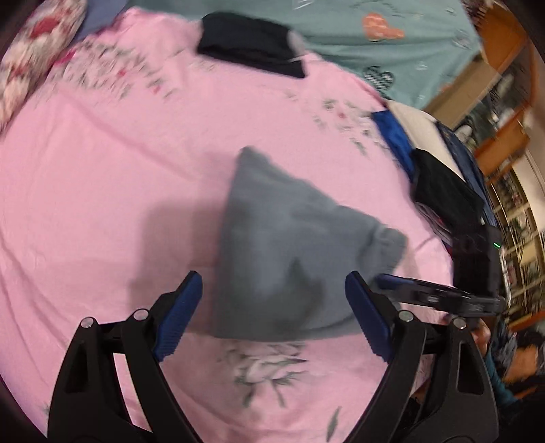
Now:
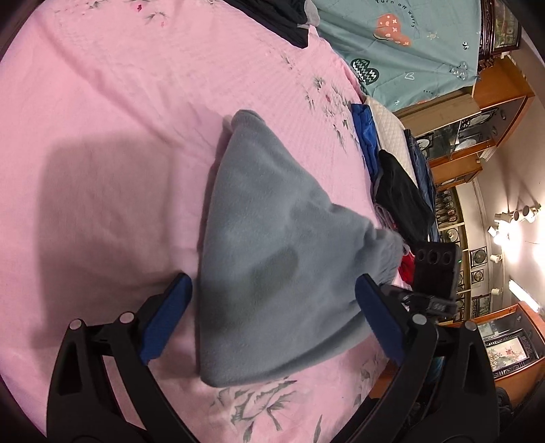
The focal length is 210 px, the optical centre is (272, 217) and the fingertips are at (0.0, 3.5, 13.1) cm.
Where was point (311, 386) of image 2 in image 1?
[326, 371]
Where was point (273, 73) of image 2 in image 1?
[278, 109]
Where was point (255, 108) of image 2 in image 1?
[262, 143]
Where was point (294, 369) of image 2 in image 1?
[305, 349]
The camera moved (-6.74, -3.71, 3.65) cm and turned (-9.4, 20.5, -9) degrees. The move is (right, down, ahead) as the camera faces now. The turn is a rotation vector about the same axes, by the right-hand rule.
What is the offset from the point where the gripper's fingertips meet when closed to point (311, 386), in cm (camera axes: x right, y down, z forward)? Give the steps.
Same point in image 1: (326, 371)
Lens distortion: significant, but it mostly cancels in the depth
Without the rotation = (326, 371) rotated by (9.4, -20.5, 9) degrees = (229, 323)
Disparity in x = 229 - 311 = -82 px
Pixels from centre = 229 - 272 = -43 px
Depth = (focal length · move right - pixels from centre · move ahead) / disparity = (210 · (-6.74) - (-43) · 3.65) / (-82) = (-1415.4 - (-156.95)) / (-82) = -1258.45 / (-82) = 15.3 cm
Right of the camera ≈ 3.9 cm
Down from the camera ≈ 16.6 cm
From the fingertips = (right, down, depth) - fingertips = (3.9, 16.6, 15.3) - (0.0, 3.5, 13.1) = (3.9, 13.1, 2.2) cm
Would closing now pinch that exact spot? no
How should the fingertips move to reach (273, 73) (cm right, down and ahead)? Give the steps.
Same point in image 1: (278, 109)
Lens distortion: significant, but it mostly cancels in the depth
Without the rotation = (278, 109) rotated by (9.4, -20.5, 9) degrees = (220, 51)
Disparity in x = 220 - 273 = -53 px
Pixels from centre = 220 - 272 = -52 px
Depth = (focal length · move right - pixels from centre · move ahead) / disparity = (210 · (-6.74) - (-52) · 3.65) / (-53) = (-1415.4 - (-189.8)) / (-53) = -1225.6 / (-53) = 23.1 cm
Right of the camera ≈ 0.1 cm
Down from the camera ≈ -19.0 cm
From the fingertips = (right, down, depth) - fingertips = (0.1, -19.0, 23.1) - (0.0, 3.5, 13.1) = (0.1, -22.5, 10.0) cm
Would closing now pinch that exact spot? no
